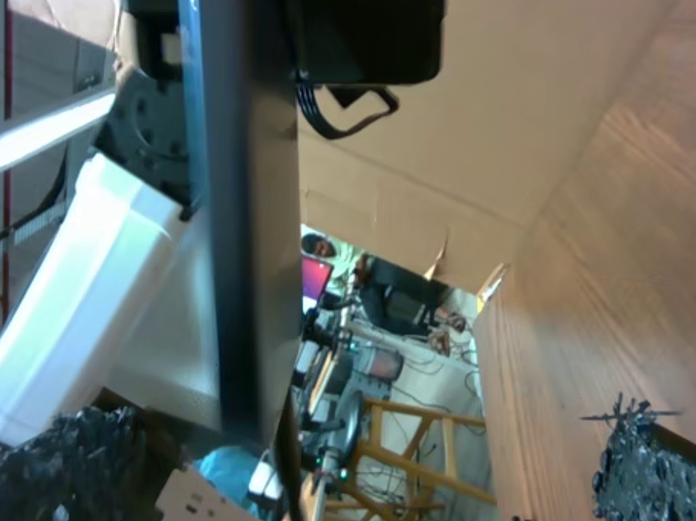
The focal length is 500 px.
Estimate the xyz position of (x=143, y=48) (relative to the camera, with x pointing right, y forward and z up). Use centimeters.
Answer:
(-6.8, 16.6, 7.0)

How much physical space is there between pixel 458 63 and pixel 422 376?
3.041 metres

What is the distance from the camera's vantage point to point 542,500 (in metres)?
0.491

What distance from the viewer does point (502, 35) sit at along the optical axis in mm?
652

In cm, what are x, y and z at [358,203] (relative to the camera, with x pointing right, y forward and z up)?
(1.8, 79.8, 9.1)

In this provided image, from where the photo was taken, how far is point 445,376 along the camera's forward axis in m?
3.408

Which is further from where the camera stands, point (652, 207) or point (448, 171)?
point (448, 171)

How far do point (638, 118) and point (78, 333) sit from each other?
2.062 ft

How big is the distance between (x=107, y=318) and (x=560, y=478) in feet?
1.426

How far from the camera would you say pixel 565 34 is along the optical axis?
641mm

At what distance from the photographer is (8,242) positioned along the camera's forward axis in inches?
114.64

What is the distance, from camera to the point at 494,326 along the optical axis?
76.9 cm

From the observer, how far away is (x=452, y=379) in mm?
3298

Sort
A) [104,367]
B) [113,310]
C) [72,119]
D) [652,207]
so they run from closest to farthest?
[113,310] < [104,367] < [652,207] < [72,119]

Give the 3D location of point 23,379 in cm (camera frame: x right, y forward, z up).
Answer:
(-17.8, 28.0, -6.6)

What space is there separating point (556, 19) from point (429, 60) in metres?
0.596

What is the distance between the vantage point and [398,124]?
0.728m

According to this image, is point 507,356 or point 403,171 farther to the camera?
point 403,171

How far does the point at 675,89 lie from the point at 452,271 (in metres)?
0.411

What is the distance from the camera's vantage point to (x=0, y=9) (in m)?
2.620

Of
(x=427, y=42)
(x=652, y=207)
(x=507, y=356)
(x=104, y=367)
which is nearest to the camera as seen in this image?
(x=427, y=42)

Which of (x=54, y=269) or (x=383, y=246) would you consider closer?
(x=54, y=269)

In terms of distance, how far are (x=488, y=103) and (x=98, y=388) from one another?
604 millimetres
